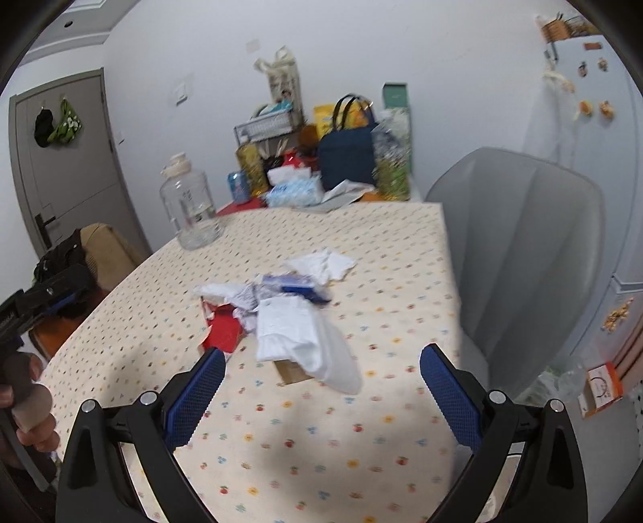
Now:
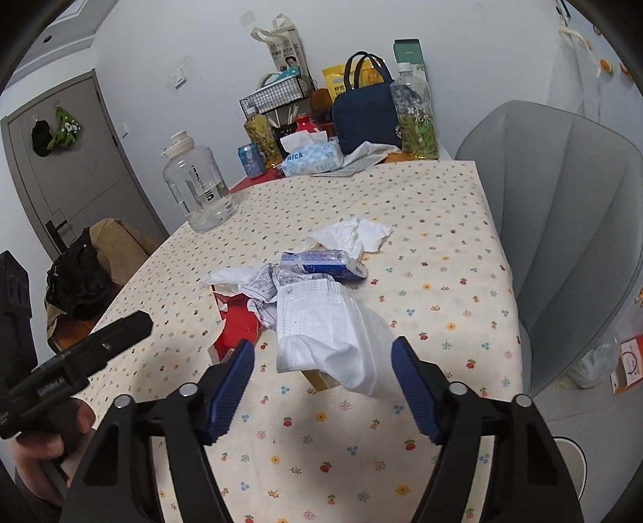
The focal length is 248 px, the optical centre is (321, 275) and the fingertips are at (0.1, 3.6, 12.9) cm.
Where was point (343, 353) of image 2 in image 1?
[306, 347]
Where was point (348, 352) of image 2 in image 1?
[310, 347]
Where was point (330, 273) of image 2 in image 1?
[302, 293]
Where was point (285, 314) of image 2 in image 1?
[264, 320]
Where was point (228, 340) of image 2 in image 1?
[212, 342]
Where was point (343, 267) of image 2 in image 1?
[311, 289]
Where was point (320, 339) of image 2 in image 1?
[290, 337]
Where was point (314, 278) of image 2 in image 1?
[288, 295]
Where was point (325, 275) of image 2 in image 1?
[297, 294]
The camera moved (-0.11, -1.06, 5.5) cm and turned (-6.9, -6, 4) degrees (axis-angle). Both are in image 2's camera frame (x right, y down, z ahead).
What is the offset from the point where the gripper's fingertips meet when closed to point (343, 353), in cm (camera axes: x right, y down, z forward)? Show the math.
Same point in image 1: (306, 347)
Lens distortion: small
With the camera's turn undone = (306, 347) rotated by (6.9, 6, -4) degrees = (336, 316)
Parallax in y = 316 - 353 = -37 px
Pixels from centre = 316 - 275 = 41 px
Depth = (focal length · move down - pixels from centre · move ahead) / parallax = (248 · (-1.06) - 41 · 5.5) / (-37) = (-262.88 - 225.5) / (-37) = -488.38 / (-37) = 13.2 cm
Right of the camera ≈ 1.2 cm
Down from the camera ≈ 4.3 cm
Offset = (right, down, depth) - fingertips = (1.2, 4.3, 13.2) - (0.1, 3.6, 12.9) = (1.1, 0.7, 0.3) cm
Is that point where the fingertips would close? yes
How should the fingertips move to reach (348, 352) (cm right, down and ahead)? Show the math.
Same point in image 1: (310, 347)
Lens distortion: small
With the camera's turn undone = (310, 347) rotated by (6.9, 6, -4) degrees = (340, 315)
Parallax in y = 315 - 352 = -37 px
Pixels from centre = 315 - 275 = 40 px
Depth = (focal length · move down - pixels from centre · move ahead) / parallax = (248 · (-1.06) - 40 · 5.5) / (-37) = (-262.88 - 220) / (-37) = -482.88 / (-37) = 13.1 cm
Right of the camera ≈ 1.5 cm
Down from the camera ≈ 4.2 cm
Offset = (right, down, depth) - fingertips = (1.5, 4.2, 13.1) - (0.1, 3.6, 12.9) = (1.4, 0.6, 0.2) cm
Is that point where the fingertips would close? yes
